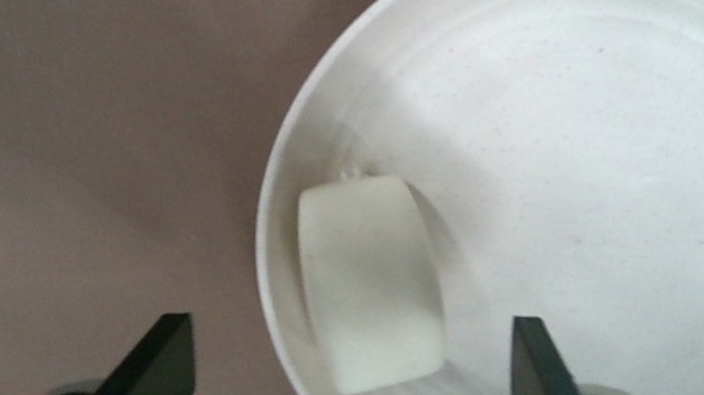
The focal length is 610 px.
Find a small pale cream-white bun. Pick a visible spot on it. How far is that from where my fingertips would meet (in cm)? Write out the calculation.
Where the fingertips would meet: at (351, 357), depth: about 16.4 cm
Small pale cream-white bun: at (369, 271), depth: about 16.0 cm
Ahead = object depth - fingertip depth = 16.0 - 16.4 = -0.4 cm
Right of the fingertips: about 0.5 cm
Down from the fingertips: about -2.5 cm
Straight-line distance = sqrt(ahead^2 + right^2 + down^2) = sqrt((-0.4)^2 + 0.5^2 + (-2.5)^2) = 2.6 cm
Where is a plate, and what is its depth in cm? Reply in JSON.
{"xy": [625, 106], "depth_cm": 18.3}
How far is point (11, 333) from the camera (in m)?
0.216
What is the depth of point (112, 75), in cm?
19.2
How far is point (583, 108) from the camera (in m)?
0.184
